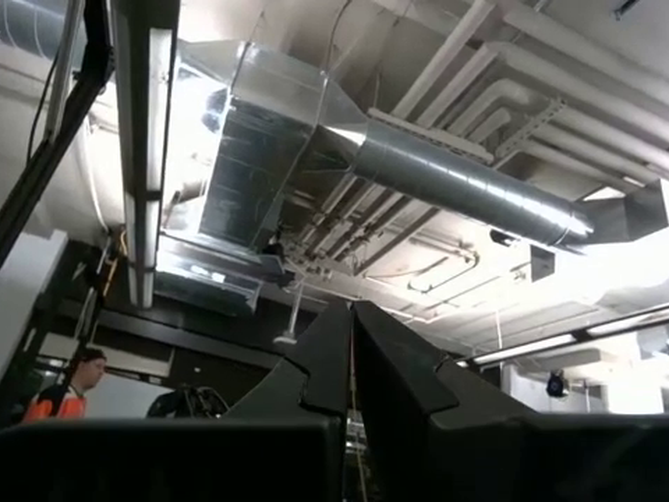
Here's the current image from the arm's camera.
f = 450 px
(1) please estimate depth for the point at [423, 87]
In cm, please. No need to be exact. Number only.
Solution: 227
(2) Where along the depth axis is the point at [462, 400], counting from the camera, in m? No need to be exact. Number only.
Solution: 0.06
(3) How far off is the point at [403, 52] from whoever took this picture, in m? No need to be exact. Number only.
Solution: 2.20
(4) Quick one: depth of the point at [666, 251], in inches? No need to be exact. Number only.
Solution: 101
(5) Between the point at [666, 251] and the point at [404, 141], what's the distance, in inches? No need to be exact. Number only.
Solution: 63
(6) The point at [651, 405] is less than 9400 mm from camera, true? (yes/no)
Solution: Yes.
